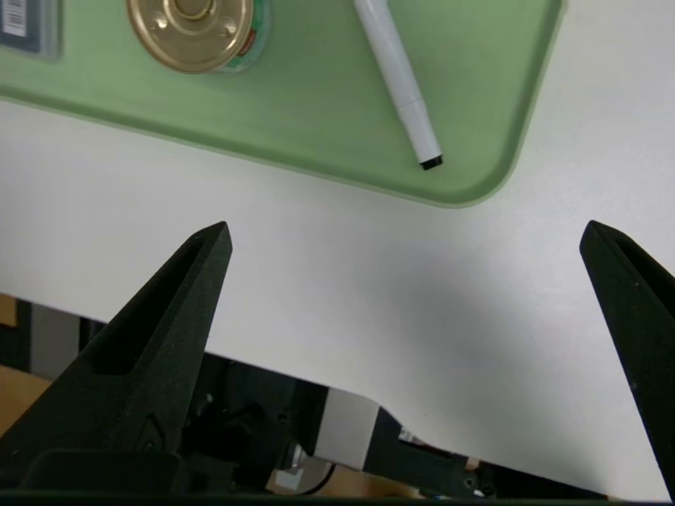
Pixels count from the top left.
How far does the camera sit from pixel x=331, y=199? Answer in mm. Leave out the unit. 279
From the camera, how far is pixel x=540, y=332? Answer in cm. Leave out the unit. 27.5
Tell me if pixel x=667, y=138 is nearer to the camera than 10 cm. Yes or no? no
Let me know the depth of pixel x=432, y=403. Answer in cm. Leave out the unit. 30.4
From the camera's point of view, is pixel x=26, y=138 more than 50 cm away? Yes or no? no
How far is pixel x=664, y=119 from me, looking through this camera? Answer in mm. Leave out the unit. 229
